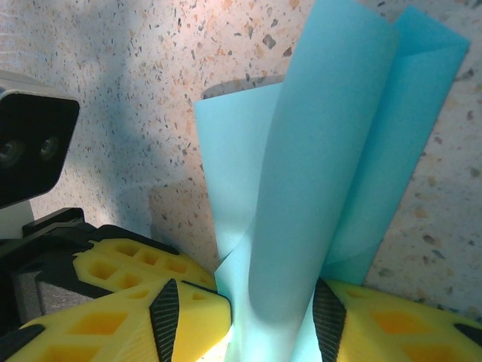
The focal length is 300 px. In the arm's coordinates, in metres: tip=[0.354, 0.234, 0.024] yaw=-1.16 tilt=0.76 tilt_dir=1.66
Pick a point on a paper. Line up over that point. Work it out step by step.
Paper: at (283, 145)
Going straight down, the gripper lands at: (256, 287)
Gap right in the image ≈ 0.011 m
Gap up in the image ≈ 0.047 m
Image right, in the arm's axes = (cos(yaw), sin(yaw)) = (cos(-1.16), sin(-1.16)) = (0.399, -0.917)
Image up, in the arm's axes = (-sin(yaw), cos(yaw)) = (0.917, 0.399)
Move = gap right × image right + gap up × image up = 0.011 × (0.399, -0.917) + 0.047 × (0.917, 0.399) = (0.047, 0.009) m
Target = tip + move = (0.354, 0.234) + (0.047, 0.009) = (0.401, 0.243) m
Length of the move = √(0.047² + 0.009²) = 0.048 m
Already lined up (within 0.02 m)? 0.048 ≥ 0.02, so no
